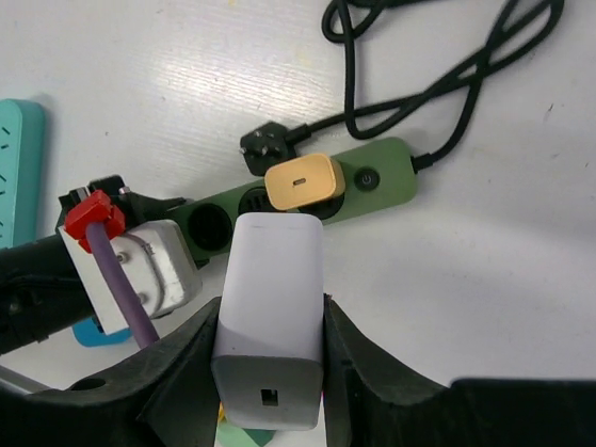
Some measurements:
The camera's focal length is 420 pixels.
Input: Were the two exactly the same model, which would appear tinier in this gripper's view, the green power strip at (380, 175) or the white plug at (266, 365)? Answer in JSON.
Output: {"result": "the green power strip"}
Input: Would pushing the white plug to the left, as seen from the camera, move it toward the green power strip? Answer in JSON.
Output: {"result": "no"}
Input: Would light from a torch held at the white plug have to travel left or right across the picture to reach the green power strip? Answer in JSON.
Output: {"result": "right"}
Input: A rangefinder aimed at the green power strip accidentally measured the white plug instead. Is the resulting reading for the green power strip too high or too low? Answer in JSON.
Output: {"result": "too low"}
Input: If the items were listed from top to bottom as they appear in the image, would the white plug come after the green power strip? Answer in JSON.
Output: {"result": "yes"}
